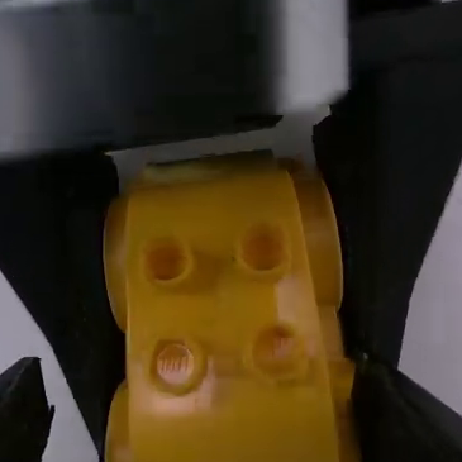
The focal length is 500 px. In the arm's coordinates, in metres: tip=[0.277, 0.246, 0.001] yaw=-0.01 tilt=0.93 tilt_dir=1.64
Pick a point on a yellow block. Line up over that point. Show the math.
Yellow block: at (220, 310)
Spot straight below the gripper: (200, 383)
Gap right in the picture ≈ 0.005 m
Gap up in the picture ≈ 0.011 m
Picture right, in the arm's axes = (cos(yaw), sin(yaw)) = (cos(-0.01), sin(-0.01)) = (1.000, -0.010)
Picture up, in the arm's axes = (-sin(yaw), cos(yaw)) = (0.010, 1.000)
Move = gap right × picture right + gap up × picture up = 0.005 × (1.000, -0.010) + 0.011 × (0.010, 1.000) = (0.005, 0.011) m
Target = tip + move = (0.277, 0.246) + (0.005, 0.011) = (0.282, 0.257) m
Distance to move = √(0.005² + 0.011²) = 0.012 m
Lined up before the move (within 0.02 m)? 0.012 < 0.02, so yes
